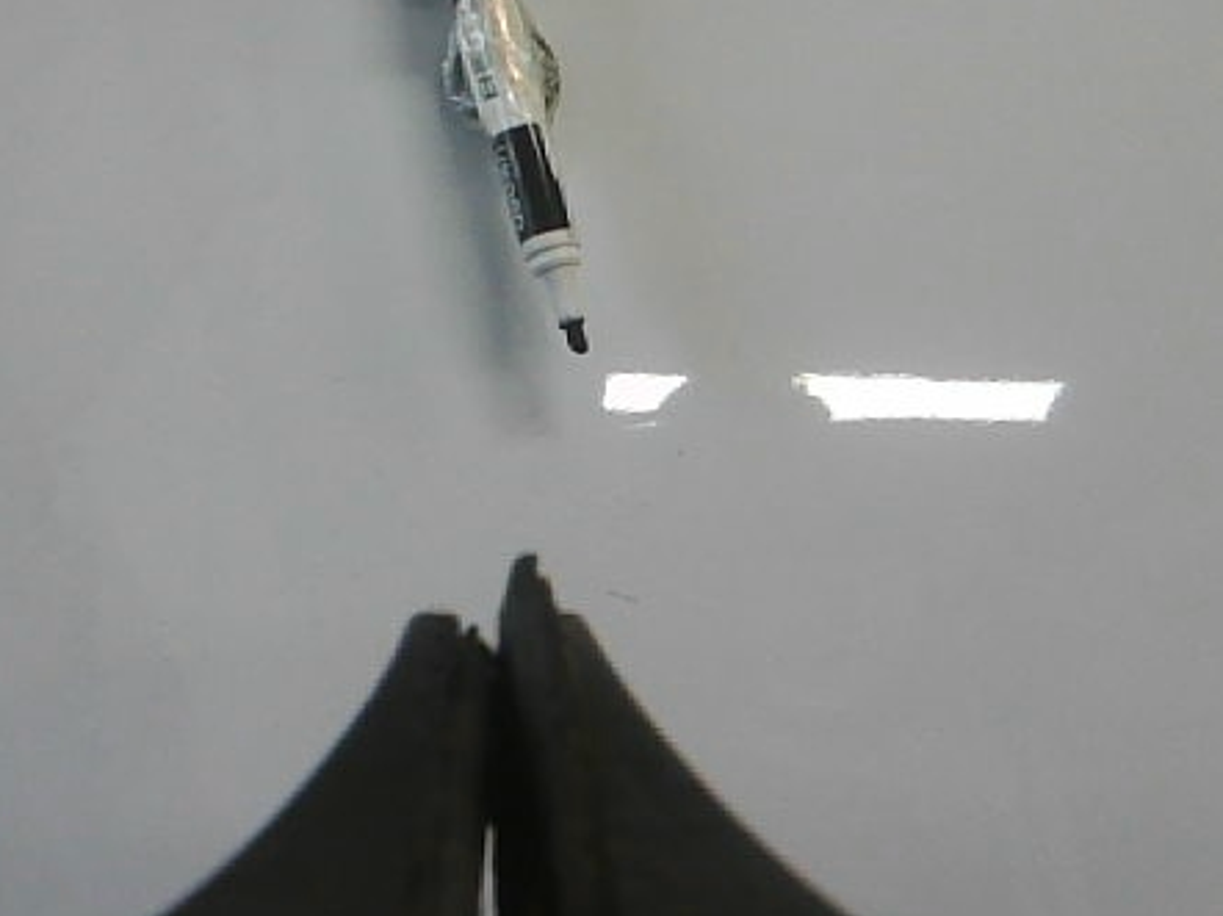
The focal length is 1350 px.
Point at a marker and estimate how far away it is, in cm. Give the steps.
Pixel: (504, 81)
Edges: (465, 109), (558, 81)
Apparent size = √((558 − 465)² + (109 − 81)²) = 97 px
Real size ≈ 2.6 cm
Depth = focal length × real size / apparent size = 1350 × 2.6 / 97 = 36.2 cm
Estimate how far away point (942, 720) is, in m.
0.360
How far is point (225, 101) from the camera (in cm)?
36.9
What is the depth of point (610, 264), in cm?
36.7
